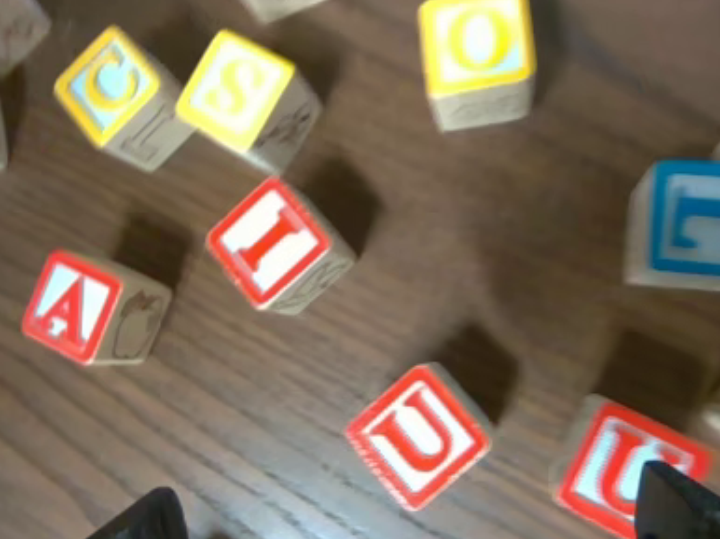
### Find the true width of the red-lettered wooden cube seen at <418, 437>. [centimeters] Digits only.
3.3

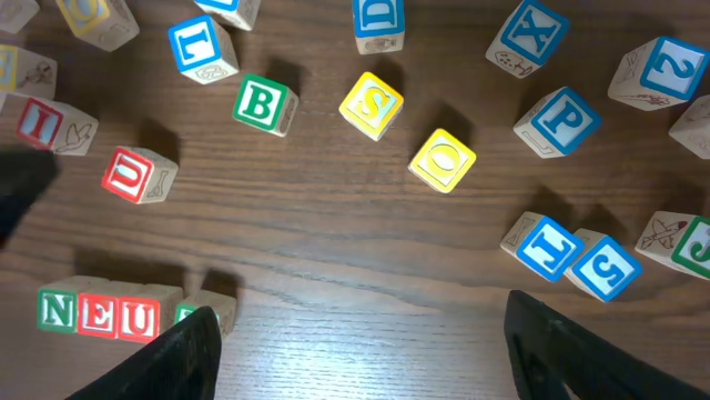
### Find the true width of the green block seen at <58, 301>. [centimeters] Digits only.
2.8

